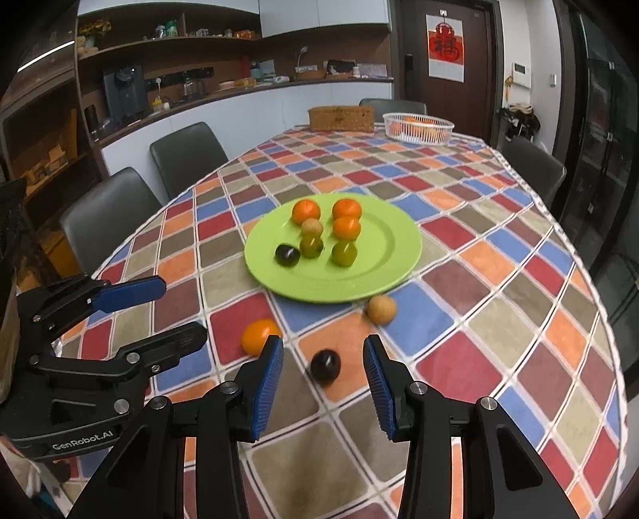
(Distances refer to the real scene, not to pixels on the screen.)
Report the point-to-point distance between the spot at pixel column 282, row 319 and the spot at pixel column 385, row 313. 0.097 m
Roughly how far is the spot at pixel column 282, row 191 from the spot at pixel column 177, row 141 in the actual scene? 0.814 m
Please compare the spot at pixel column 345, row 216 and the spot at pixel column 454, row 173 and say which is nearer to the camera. the spot at pixel column 345, row 216
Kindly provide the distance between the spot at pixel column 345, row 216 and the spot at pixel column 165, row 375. 0.270 m
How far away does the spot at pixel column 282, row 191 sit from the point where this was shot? 0.437 m
